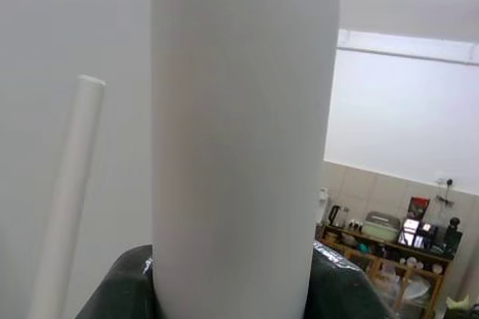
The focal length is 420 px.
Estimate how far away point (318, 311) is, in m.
0.068
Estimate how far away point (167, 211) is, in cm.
6.6
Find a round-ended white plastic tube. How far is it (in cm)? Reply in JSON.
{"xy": [245, 47], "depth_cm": 5.8}
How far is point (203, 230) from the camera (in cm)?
6.3
